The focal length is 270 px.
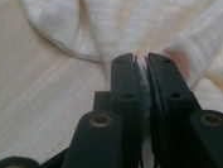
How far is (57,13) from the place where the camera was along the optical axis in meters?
0.116

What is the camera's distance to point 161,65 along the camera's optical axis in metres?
0.096

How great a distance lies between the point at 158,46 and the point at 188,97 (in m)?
0.048

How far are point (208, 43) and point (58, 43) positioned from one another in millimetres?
67

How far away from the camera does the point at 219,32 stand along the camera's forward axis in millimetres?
125

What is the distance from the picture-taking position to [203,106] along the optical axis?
103 millimetres

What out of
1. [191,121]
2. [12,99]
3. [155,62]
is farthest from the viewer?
[12,99]

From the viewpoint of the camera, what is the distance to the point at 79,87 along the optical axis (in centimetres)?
12.7

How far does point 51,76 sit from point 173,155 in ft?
0.227

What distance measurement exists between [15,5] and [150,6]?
2.75 inches

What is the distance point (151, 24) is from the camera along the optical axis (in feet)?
0.403

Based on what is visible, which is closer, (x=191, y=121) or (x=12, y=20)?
(x=191, y=121)

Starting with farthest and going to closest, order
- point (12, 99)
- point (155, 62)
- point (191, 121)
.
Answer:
point (12, 99) → point (155, 62) → point (191, 121)

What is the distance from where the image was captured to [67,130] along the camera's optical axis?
11.8 centimetres

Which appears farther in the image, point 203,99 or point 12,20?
point 12,20

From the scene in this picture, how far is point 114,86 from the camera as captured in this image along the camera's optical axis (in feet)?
0.279

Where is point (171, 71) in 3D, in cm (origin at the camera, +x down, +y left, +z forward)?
(-0.4, -2.0, 9.2)

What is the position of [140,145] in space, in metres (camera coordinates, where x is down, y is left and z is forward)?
(0.018, -0.008, 0.081)

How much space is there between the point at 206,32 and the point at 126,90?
0.191 ft

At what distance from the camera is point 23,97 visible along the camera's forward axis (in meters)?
0.121

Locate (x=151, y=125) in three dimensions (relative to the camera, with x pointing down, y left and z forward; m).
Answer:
(0.013, -0.013, 0.090)

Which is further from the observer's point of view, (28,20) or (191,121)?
(28,20)

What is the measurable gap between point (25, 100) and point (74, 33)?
3.6 cm
